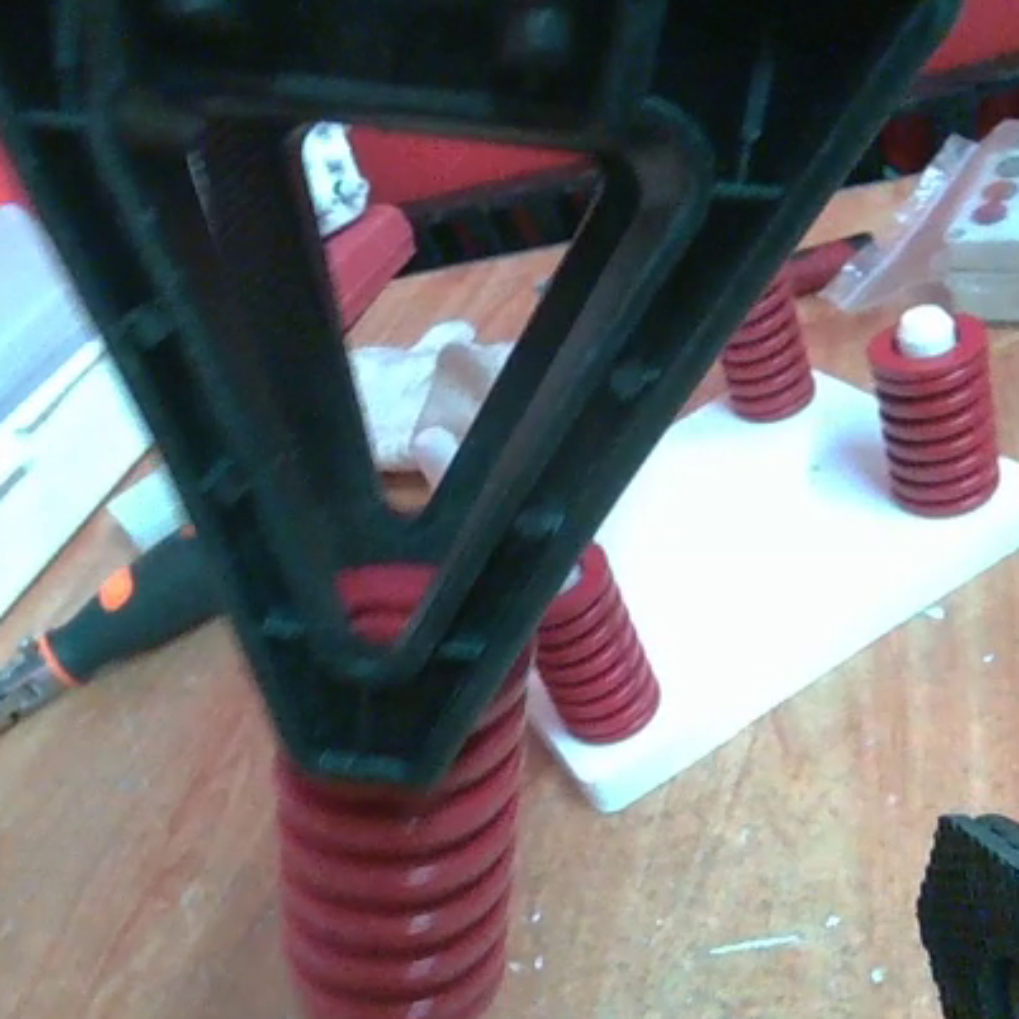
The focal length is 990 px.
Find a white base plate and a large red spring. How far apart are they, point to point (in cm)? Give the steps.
White base plate: pixel (764, 548), depth ≈ 30.4 cm
Large red spring: pixel (399, 883), depth ≈ 10.3 cm
Offset across the image ≈ 10.8 cm
Depth offset = 30.4 - 10.3 = 20.1 cm
Distance = √(offset across the image² + depth offset²) = √(10.8² + 20.1²) = 22.8 cm
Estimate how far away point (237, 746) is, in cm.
35.3
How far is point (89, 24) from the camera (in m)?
0.057
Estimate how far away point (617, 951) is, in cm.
24.0
